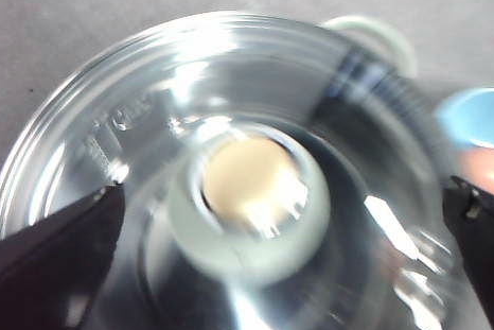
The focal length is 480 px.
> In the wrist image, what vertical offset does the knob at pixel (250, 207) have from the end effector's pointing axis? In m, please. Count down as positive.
0.037
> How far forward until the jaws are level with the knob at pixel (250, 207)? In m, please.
0.050
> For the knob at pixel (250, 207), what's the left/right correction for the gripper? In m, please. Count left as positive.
0.014
